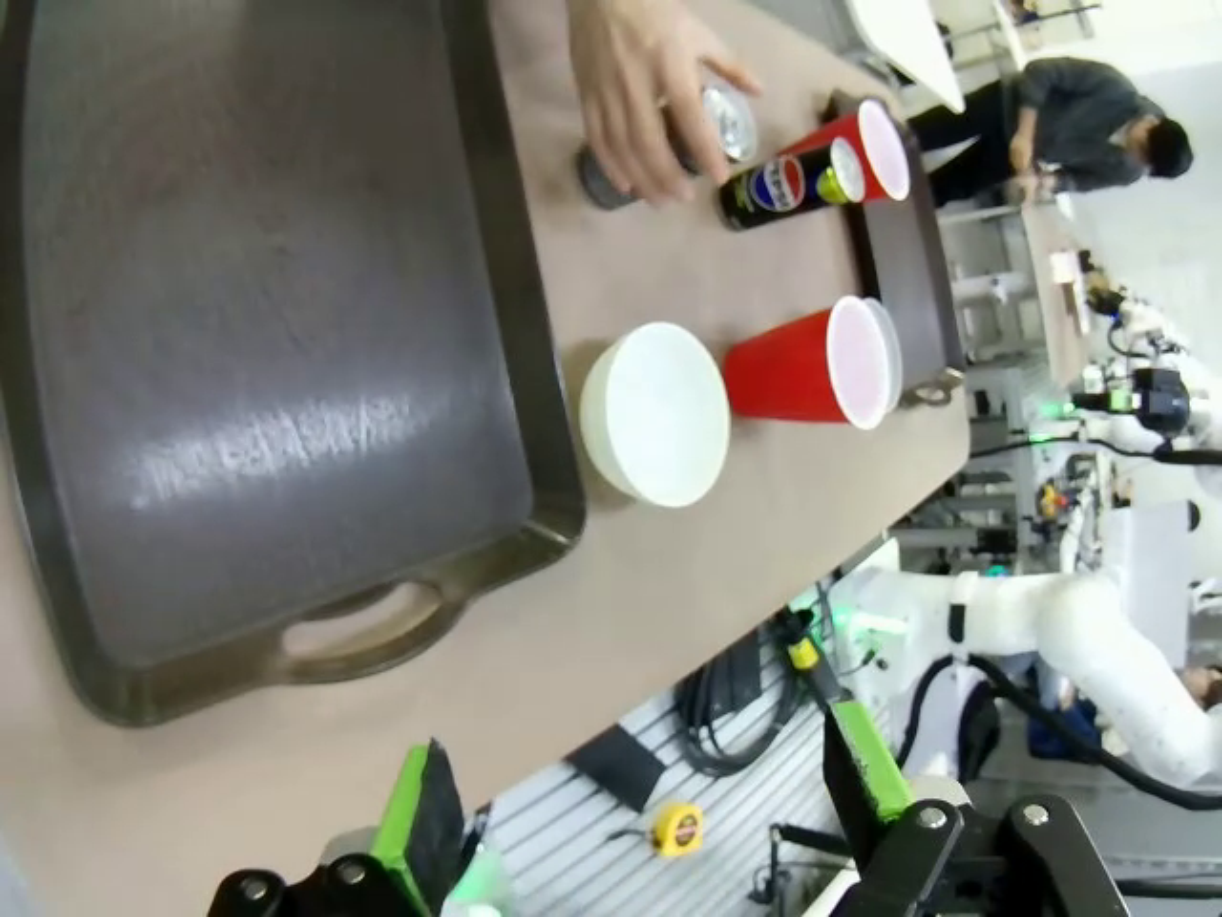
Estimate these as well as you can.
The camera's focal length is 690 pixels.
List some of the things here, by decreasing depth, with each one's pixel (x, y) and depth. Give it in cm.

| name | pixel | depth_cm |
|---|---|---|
| dark brown serving tray | [902, 264] | 84.8 |
| yellow tape measure | [678, 828] | 67.9 |
| red plastic cup | [871, 128] | 55.0 |
| red plastic cup | [839, 363] | 49.0 |
| black pepsi can | [812, 180] | 47.6 |
| white bowl | [655, 405] | 41.8 |
| dark brown serving tray | [277, 350] | 29.4 |

